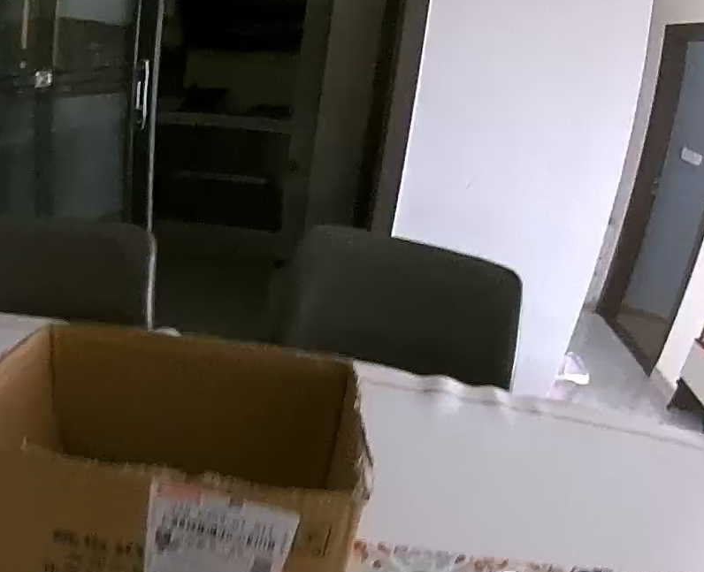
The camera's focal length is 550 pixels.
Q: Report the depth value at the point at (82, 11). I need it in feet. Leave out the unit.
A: 4.5
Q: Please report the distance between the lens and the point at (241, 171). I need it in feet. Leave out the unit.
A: 10.9
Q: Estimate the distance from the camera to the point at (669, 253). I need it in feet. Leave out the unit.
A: 10.5
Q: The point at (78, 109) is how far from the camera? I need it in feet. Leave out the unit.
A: 4.8
